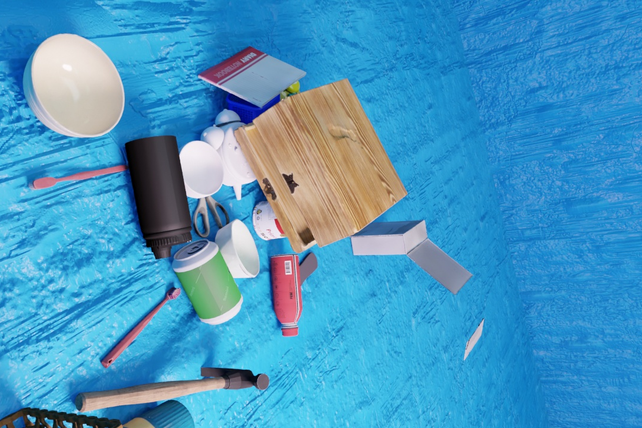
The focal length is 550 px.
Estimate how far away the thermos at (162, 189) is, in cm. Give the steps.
Edges: (147, 137), (169, 256)
Real size across the view ≈ 20.6 cm
Apparent size = √((169 - 147)² + (256 - 137)²) = 121 px
Depth = focal length · real size / apparent size = 550 · 20.6 / 121 = 93.6 cm
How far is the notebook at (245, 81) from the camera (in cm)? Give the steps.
Edges: (198, 77), (305, 72)
Real size across the view ≈ 22.6 cm
Apparent size = √((305 - 198)² + (77 - 72)²) = 107 px
Depth = focal length · real size / apparent size = 550 · 22.6 / 107 = 116.2 cm
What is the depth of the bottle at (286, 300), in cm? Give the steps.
Edges: (283, 255), (289, 336)
Real size across the view ≈ 17.9 cm
Apparent size = √((289 - 283)² + (336 - 255)²) = 81 px
Depth = focal length · real size / apparent size = 550 · 17.9 / 81 = 121.5 cm
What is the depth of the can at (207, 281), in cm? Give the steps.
Edges: (188, 243), (226, 321)
Real size across the view ≈ 15.6 cm
Apparent size = √((226 - 188)² + (321 - 243)²) = 87 px
Depth = focal length · real size / apparent size = 550 · 15.6 / 87 = 98.6 cm
